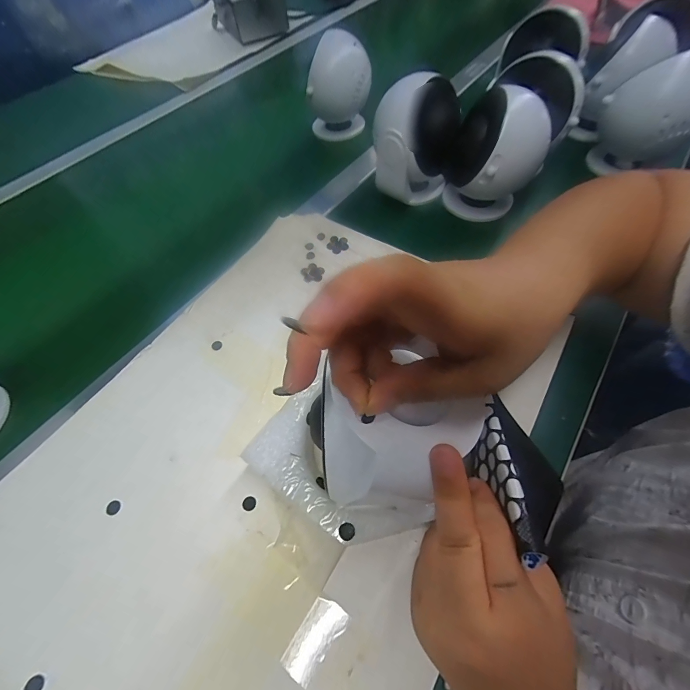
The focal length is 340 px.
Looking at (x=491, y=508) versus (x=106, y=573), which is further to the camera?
(x=106, y=573)

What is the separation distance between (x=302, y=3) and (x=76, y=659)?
5.177 ft

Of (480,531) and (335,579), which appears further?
(335,579)

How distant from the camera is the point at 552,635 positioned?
0.146 meters

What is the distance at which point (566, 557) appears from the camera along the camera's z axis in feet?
0.806

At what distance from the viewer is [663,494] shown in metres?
0.199

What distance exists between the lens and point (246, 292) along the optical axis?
37.0cm

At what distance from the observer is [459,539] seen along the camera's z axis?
0.150m

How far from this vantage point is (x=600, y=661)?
0.615ft

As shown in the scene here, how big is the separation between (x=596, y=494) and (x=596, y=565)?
47 mm

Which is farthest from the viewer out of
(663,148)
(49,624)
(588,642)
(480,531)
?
(663,148)

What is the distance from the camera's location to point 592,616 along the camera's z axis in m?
0.200

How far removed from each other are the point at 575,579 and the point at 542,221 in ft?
0.783

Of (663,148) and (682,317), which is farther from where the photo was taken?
(663,148)

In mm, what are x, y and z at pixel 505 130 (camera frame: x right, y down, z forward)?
(164, -219, 346)

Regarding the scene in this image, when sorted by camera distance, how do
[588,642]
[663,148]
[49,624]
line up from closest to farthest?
[588,642] → [49,624] → [663,148]

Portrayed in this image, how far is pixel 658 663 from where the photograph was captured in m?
0.172

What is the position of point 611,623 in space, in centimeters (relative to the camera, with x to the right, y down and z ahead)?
(15.0, 15.7, 19.1)

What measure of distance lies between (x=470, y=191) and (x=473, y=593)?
0.387 m

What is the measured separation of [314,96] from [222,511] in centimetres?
54.2

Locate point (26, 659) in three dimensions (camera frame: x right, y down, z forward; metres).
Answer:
(-0.206, 0.203, 0.219)

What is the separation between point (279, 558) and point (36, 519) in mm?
190

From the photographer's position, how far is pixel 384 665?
0.208 meters
